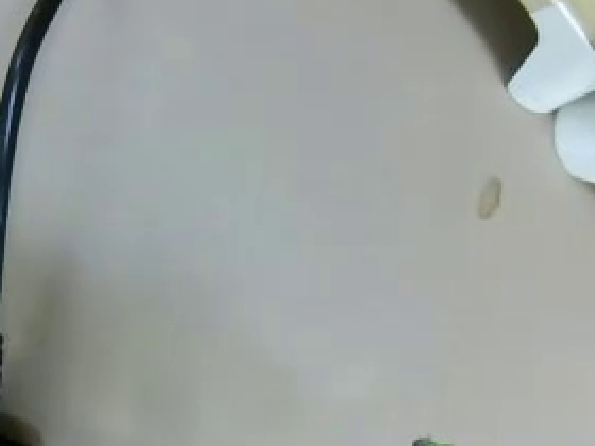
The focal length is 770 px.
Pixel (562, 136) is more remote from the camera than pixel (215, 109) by 4.6 cm.
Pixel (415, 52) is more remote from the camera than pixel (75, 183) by 4.2 cm.
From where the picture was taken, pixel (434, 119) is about 28.4 cm away.
